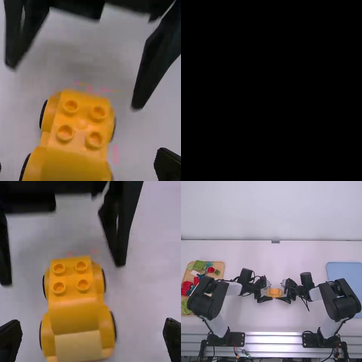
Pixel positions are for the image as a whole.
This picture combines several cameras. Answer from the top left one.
Compared with the fingertips, the car located at (x=73, y=156) sits off to the side by 0.2 centimetres left.
In this image, the depth of the car located at (x=73, y=156) is roughly 8.6 centimetres.
Aligning the fingers with the car located at (x=73, y=156), as seen in the wrist camera, takes a vertical move of 0.8 centimetres up.
